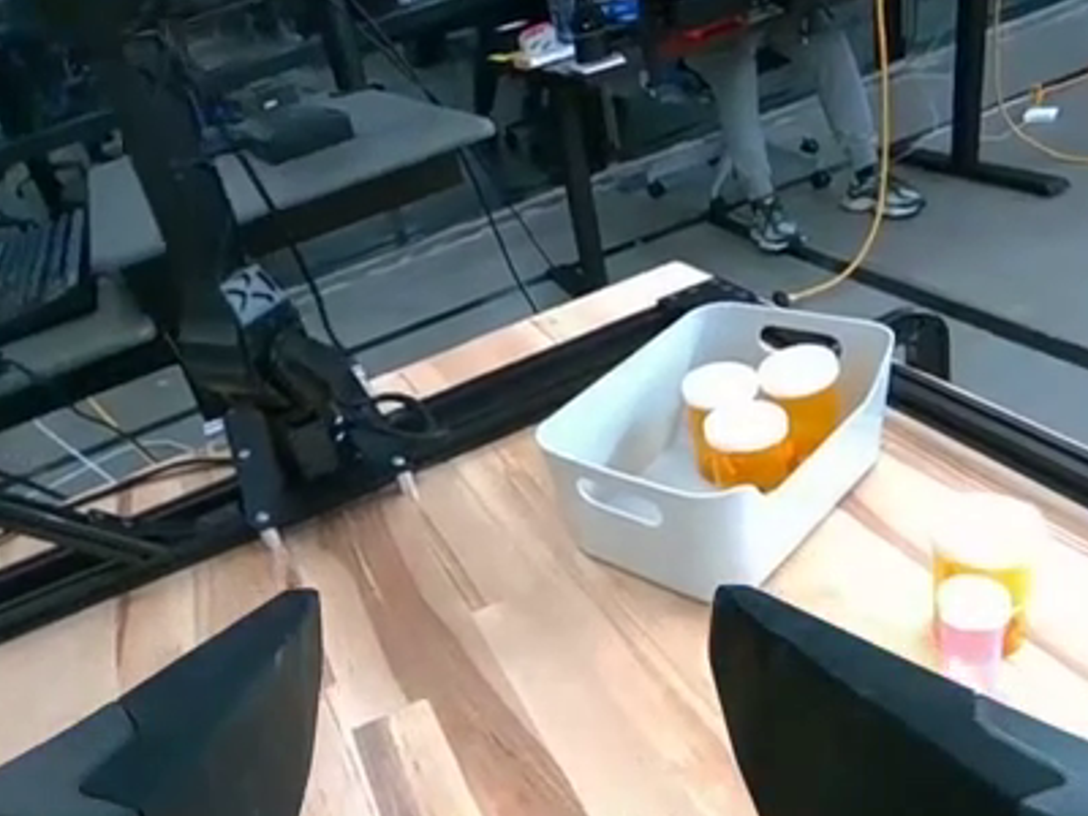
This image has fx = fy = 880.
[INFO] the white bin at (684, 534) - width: 22.2 cm
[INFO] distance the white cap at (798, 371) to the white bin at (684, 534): 14.2 cm
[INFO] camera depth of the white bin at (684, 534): 45.9 cm
